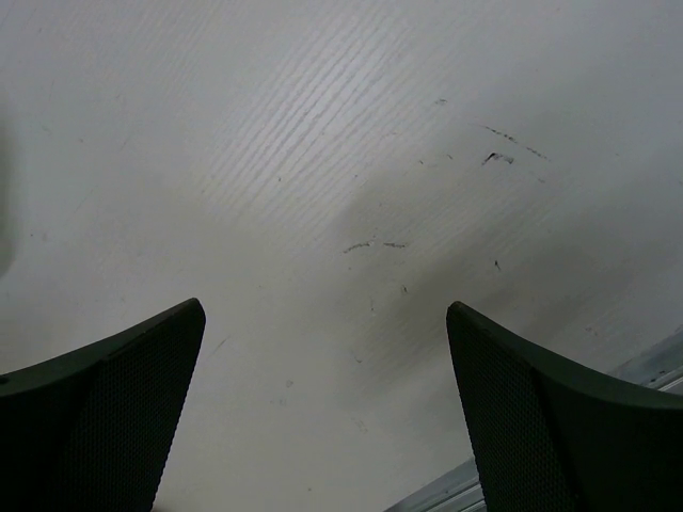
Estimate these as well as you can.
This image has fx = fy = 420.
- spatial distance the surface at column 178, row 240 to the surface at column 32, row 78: 0.139m.
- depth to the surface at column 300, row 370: 0.266m.
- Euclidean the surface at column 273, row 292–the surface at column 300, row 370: 0.053m.
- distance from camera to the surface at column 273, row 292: 0.257m.
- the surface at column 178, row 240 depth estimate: 0.265m.
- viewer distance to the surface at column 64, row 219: 0.284m.
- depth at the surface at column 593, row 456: 0.063m.
